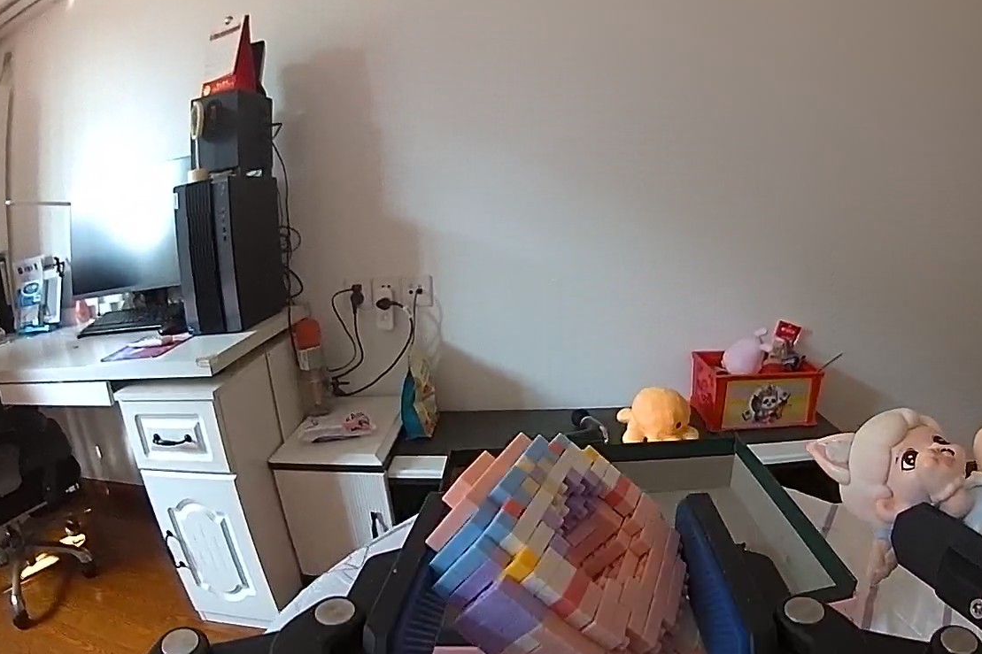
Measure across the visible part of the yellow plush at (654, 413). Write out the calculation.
Real size ≈ 18.4 cm
Opposite edges: (617, 416), (689, 412)
Size in the image = √((689 − 617)² + (416 − 412)²) = 72 px
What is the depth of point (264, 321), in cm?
119.9
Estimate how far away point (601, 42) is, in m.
1.288
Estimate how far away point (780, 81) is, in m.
1.338
